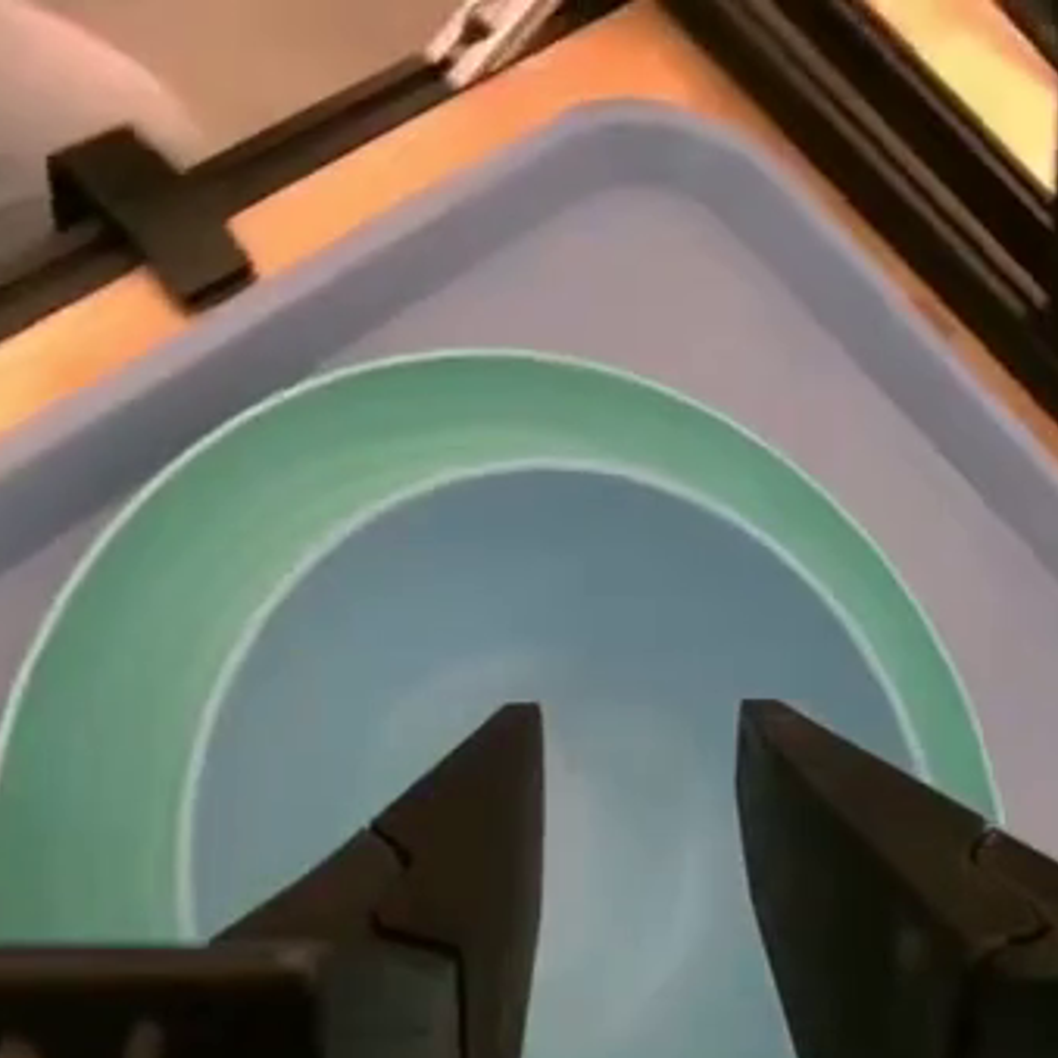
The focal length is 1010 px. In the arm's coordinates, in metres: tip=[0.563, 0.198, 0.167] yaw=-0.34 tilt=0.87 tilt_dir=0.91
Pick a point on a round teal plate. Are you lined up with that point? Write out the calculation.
Round teal plate: at (92, 694)
Going straight down, the gripper lands at: (351, 911)
Offset right in the picture ≈ -0.066 m
Offset up in the picture ≈ 0.038 m
Picture right, in the arm's axes = (cos(yaw), sin(yaw)) = (cos(-0.34), sin(-0.34)) = (0.943, -0.333)
Picture up, in the arm's axes = (-sin(yaw), cos(yaw)) = (0.333, 0.943)
Move = offset right × picture right + offset up × picture up = -0.066 × (0.943, -0.333) + 0.038 × (0.333, 0.943) = (-0.050, 0.058) m
New position = tip + move = (0.563, 0.198) + (-0.050, 0.058) = (0.513, 0.256) m
Distance to move = √((-0.050)² + 0.058²) = 0.077 m
Lined up (within 0.02 m)? 0.077 ≥ 0.02, so no
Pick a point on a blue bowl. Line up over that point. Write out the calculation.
Blue bowl: at (475, 610)
Going straight down, the gripper lands at: (351, 911)
Offset right in the picture ≈ 0.011 m
Offset up in the picture ≈ 0.058 m
Picture right, in the arm's axes = (cos(yaw), sin(yaw)) = (cos(-0.34), sin(-0.34)) = (0.943, -0.333)
Picture up, in the arm's axes = (-sin(yaw), cos(yaw)) = (0.333, 0.943)
Move = offset right × picture right + offset up × picture up = 0.011 × (0.943, -0.333) + 0.058 × (0.333, 0.943) = (0.030, 0.051) m
New position = tip + move = (0.563, 0.198) + (0.030, 0.051) = (0.593, 0.249) m
Distance to move = √(0.030² + 0.051²) = 0.059 m
Lined up before moving (within 0.02 m)? 0.059 ≥ 0.02, so no
